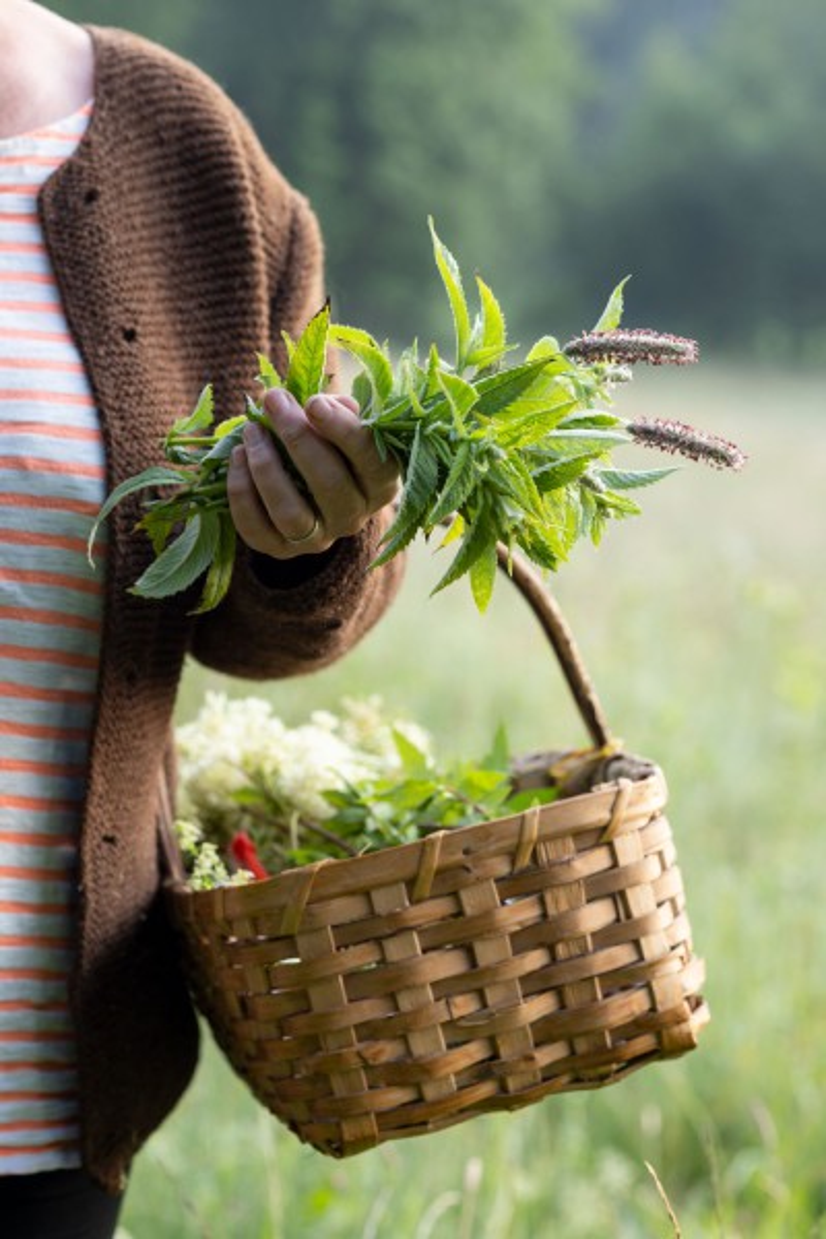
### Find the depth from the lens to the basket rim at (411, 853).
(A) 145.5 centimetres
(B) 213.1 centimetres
A

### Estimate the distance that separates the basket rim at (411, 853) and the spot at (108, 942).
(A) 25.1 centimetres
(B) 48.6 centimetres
A

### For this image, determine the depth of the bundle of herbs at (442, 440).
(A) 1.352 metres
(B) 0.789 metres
A

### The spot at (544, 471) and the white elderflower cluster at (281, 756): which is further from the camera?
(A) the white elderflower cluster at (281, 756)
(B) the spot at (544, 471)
A

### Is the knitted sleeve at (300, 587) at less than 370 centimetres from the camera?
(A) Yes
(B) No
A

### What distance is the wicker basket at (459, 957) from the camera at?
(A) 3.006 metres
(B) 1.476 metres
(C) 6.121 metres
B

